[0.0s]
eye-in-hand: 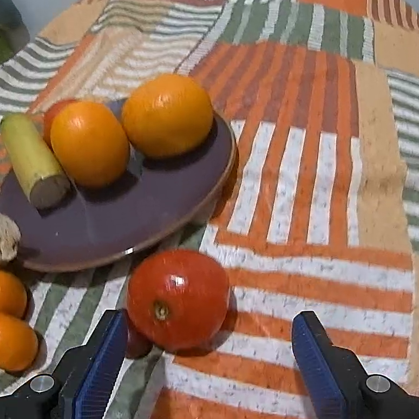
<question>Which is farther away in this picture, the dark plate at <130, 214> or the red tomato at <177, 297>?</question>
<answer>dark plate</answer>
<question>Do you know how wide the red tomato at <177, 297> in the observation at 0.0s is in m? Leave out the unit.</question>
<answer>0.045</answer>
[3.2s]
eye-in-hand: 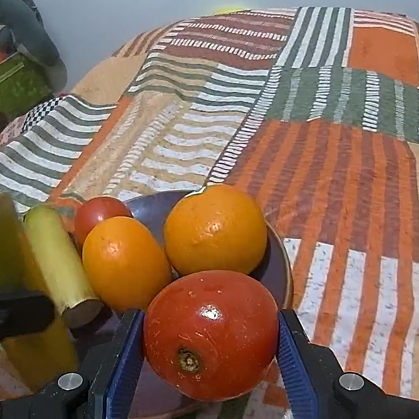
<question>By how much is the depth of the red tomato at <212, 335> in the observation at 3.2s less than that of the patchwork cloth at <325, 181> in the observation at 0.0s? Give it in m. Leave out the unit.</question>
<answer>0.111</answer>
